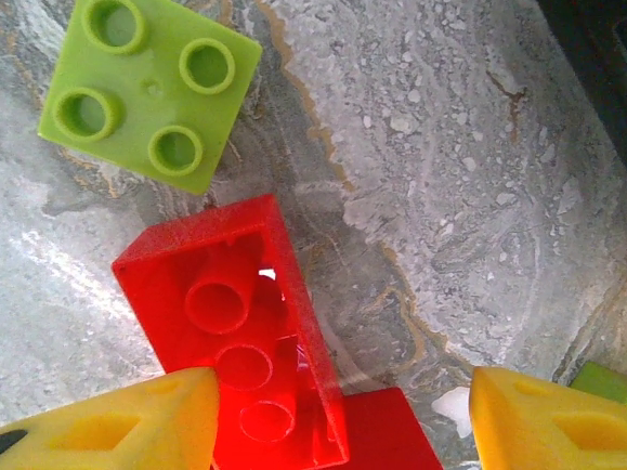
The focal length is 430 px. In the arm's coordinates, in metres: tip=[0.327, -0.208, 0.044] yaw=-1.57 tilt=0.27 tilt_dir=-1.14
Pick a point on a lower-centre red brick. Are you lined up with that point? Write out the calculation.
Lower-centre red brick: at (232, 329)
Spot straight below the gripper: (322, 351)
Error right in the image ≈ -0.020 m
Error up in the image ≈ 0.012 m
Image right, in the arm's axes = (cos(yaw), sin(yaw)) = (cos(-1.57), sin(-1.57)) = (0.001, -1.000)
Image up, in the arm's axes = (-sin(yaw), cos(yaw)) = (1.000, 0.001)
Move = error right · image right + error up · image up = -0.020 · (0.001, -1.000) + 0.012 · (1.000, 0.001) = (0.012, 0.020) m
Target = tip + move = (0.327, -0.208) + (0.012, 0.020) = (0.339, -0.188) m
Distance to move = √(0.012² + 0.020²) = 0.023 m
Lined up (within 0.02 m)? 0.023 ≥ 0.02, so no
